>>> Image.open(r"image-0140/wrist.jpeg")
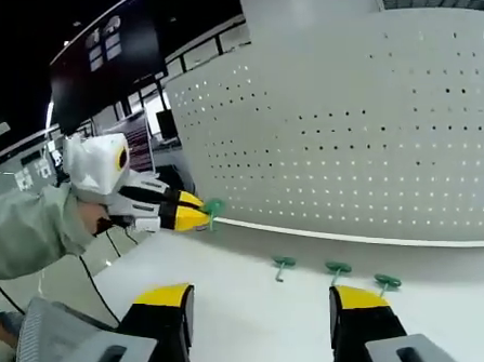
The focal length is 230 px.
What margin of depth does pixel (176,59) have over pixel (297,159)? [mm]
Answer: 3974 mm
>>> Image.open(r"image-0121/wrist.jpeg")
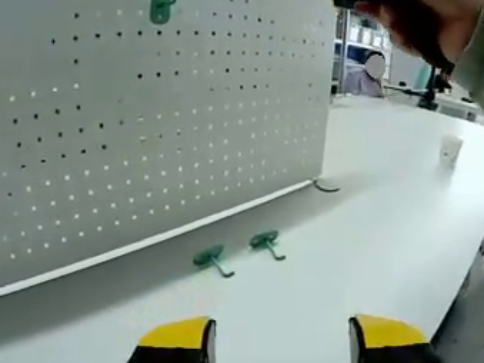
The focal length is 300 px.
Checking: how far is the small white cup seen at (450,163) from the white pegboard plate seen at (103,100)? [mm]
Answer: 853 mm
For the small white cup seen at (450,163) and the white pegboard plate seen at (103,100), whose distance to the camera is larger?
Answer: The small white cup
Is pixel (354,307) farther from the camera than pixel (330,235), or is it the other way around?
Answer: Pixel (330,235)
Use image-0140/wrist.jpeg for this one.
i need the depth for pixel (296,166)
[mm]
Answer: 386 mm
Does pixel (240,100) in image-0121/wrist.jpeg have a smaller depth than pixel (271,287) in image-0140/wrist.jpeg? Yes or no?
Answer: No
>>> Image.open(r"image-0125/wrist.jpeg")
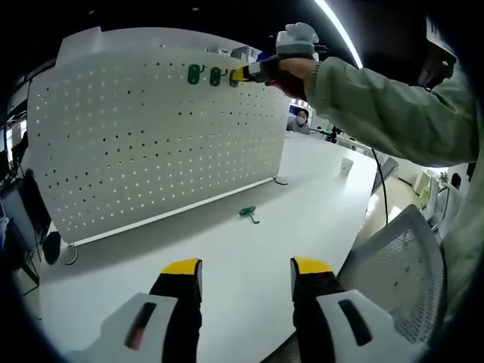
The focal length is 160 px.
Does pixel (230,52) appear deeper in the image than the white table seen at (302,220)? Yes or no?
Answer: Yes
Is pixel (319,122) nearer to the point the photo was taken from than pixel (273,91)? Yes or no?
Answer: No
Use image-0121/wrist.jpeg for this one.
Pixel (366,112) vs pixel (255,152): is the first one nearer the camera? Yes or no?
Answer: No
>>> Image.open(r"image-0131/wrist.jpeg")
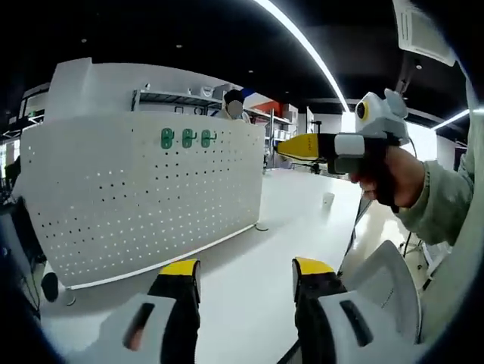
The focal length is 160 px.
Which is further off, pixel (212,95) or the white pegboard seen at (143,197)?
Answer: Pixel (212,95)
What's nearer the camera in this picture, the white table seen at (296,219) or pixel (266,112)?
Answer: The white table seen at (296,219)
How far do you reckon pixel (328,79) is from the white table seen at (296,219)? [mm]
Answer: 3197 mm
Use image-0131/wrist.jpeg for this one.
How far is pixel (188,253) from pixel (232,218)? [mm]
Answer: 181 mm
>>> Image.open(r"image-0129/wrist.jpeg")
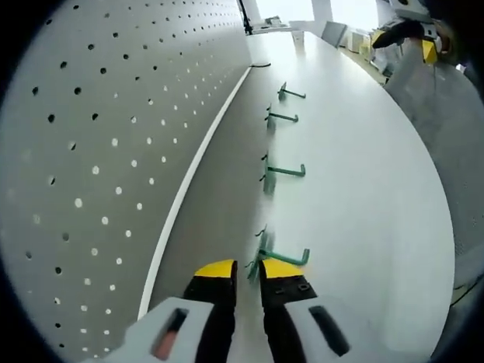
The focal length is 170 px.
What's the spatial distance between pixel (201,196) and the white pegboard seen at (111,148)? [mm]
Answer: 104 mm
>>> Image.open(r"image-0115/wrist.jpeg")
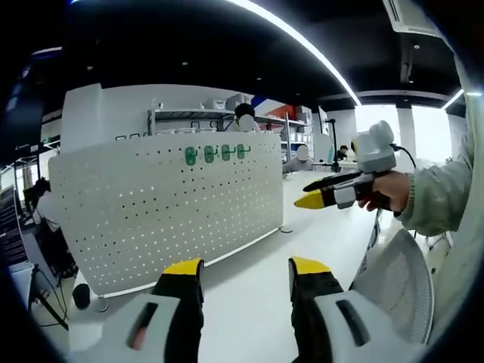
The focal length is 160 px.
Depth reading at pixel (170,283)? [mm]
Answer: 68 mm
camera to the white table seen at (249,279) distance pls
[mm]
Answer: 359 mm
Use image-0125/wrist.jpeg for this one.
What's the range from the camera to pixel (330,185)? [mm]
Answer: 596 mm
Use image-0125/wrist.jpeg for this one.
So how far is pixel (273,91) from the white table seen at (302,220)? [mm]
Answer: 370 mm
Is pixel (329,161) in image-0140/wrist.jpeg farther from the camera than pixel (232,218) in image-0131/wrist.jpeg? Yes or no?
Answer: No
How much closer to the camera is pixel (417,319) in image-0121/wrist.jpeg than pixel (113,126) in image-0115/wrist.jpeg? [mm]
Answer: 1559 mm
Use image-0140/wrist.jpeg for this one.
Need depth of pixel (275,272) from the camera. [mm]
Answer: 365 mm
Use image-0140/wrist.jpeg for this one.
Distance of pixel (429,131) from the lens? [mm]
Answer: 228 mm
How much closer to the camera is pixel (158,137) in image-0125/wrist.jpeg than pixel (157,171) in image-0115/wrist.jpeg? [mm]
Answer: 49 mm
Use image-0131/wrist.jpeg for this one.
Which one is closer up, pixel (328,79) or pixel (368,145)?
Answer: Pixel (368,145)
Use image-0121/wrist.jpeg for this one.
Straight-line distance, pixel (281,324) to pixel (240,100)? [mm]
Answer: 306 mm
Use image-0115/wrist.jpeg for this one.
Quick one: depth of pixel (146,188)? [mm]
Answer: 303 mm
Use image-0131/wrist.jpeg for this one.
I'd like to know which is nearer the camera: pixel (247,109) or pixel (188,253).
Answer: Pixel (188,253)
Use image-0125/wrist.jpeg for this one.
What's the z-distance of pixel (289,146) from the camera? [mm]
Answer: 1147 mm
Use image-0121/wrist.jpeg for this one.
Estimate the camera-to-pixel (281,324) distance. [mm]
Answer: 289 mm
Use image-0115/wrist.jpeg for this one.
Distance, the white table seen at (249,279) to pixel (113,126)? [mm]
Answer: 2870 mm
